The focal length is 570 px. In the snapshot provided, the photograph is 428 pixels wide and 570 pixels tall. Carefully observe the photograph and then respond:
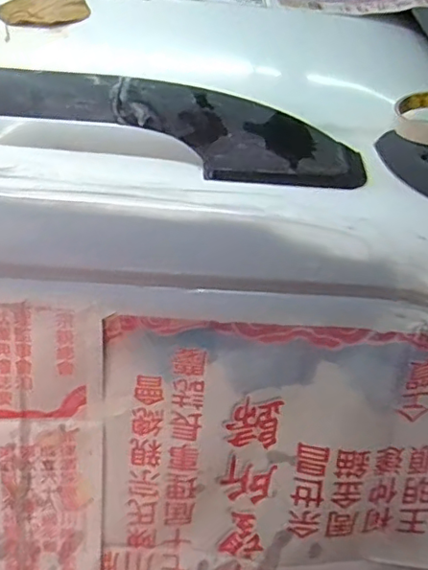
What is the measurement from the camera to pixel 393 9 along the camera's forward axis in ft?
2.670

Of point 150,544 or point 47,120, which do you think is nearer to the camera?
point 47,120

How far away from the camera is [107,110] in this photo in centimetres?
49.5

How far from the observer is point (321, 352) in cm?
51.9

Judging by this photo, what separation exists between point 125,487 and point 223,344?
18.4 cm

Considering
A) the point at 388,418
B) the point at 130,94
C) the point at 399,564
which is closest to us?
the point at 130,94

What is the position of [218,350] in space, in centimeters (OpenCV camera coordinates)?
(0.4, 5.7, 52.6)

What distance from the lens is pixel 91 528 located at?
60.3cm

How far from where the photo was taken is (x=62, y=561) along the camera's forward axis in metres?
0.616

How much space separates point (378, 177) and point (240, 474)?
1.046ft

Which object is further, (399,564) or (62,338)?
(399,564)

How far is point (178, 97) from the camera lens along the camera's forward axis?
19.67 inches

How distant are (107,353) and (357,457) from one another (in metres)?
0.255

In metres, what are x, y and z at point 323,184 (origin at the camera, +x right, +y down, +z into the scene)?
(0.100, -0.093, 0.507)

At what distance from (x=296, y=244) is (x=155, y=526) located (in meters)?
0.327

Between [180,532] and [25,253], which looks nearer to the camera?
[25,253]

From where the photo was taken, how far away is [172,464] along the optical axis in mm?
573

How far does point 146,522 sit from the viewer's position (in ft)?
1.970

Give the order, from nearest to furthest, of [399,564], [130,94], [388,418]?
1. [130,94]
2. [388,418]
3. [399,564]

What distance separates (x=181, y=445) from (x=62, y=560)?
18.3 centimetres

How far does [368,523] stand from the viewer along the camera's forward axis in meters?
0.590

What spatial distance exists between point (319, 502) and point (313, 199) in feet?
0.970

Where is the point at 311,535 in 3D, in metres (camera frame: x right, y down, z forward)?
(0.096, 0.244, 0.587)
